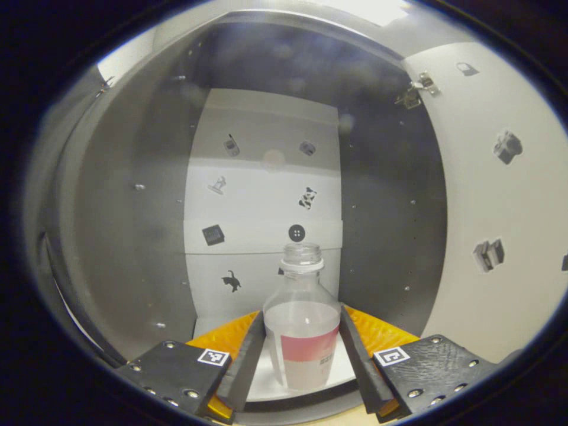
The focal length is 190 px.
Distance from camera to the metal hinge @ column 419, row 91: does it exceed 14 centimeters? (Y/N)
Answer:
Y
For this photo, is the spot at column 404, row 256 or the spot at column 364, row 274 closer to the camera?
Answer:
spot at column 404, row 256
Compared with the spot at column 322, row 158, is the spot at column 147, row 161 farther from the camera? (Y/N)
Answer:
N
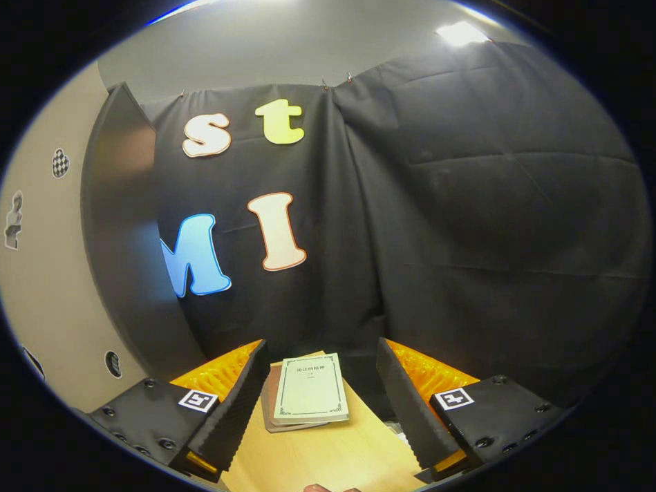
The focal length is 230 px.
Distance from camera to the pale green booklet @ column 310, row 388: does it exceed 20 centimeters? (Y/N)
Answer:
Y
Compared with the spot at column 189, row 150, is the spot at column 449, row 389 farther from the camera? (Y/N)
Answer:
N
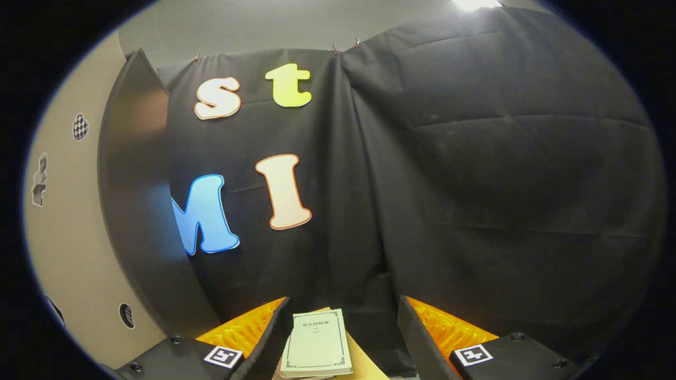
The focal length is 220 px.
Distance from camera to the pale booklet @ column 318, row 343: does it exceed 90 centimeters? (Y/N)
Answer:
N
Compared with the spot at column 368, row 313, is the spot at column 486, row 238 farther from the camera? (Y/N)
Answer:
N
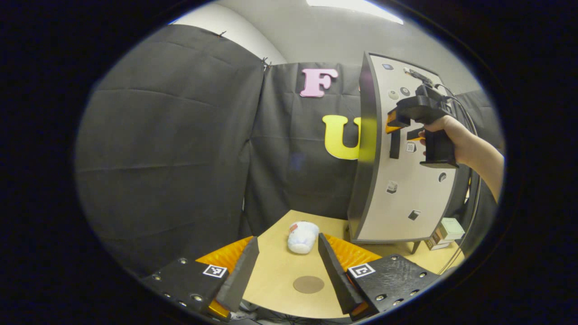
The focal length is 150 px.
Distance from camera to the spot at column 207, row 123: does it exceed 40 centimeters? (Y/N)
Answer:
Y
